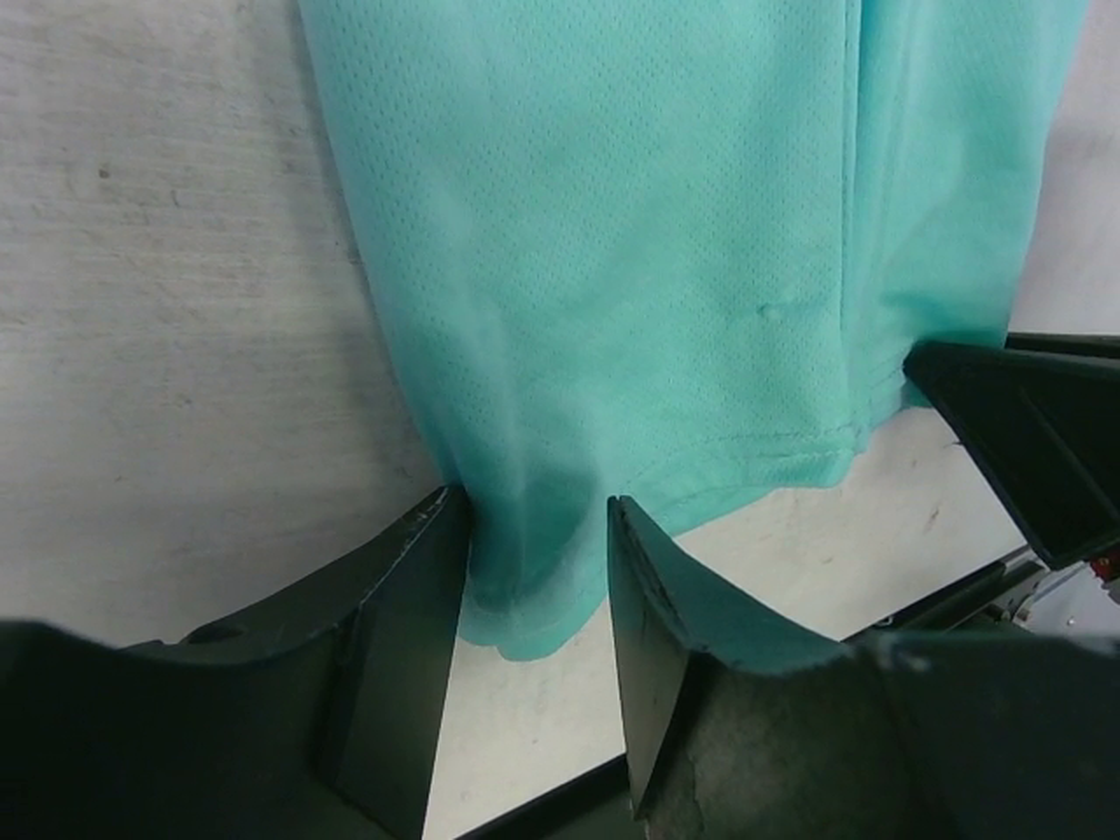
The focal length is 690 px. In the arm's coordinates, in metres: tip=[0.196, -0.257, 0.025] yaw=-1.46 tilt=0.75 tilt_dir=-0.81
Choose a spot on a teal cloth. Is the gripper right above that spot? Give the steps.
Teal cloth: pixel (667, 231)
Spot straight below the gripper: (524, 500)
Offset right in the image ≈ 0.040 m
Offset up in the image ≈ 0.054 m
Image right, in the arm's axes = (cos(yaw), sin(yaw)) = (cos(-1.46), sin(-1.46)) = (0.111, -0.994)
Image up, in the arm's axes = (-sin(yaw), cos(yaw)) = (0.994, 0.111)
Move = offset right × image right + offset up × image up = 0.040 × (0.111, -0.994) + 0.054 × (0.994, 0.111) = (0.058, -0.034) m
New position = tip + move = (0.196, -0.257) + (0.058, -0.034) = (0.254, -0.291) m
Length of the move = √(0.058² + (-0.034)²) = 0.067 m
Lined up (within 0.02 m)? 0.067 ≥ 0.02, so no
